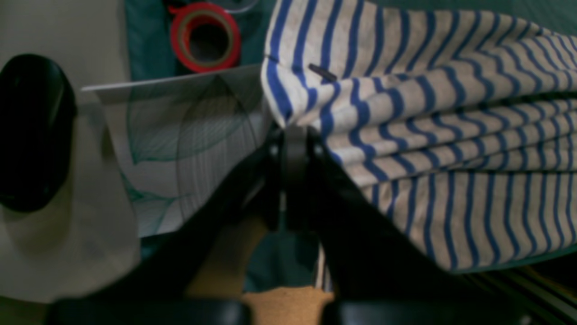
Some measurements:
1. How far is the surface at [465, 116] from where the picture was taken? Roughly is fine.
Around 20cm
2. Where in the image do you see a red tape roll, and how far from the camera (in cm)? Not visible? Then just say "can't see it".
[205, 39], 19cm
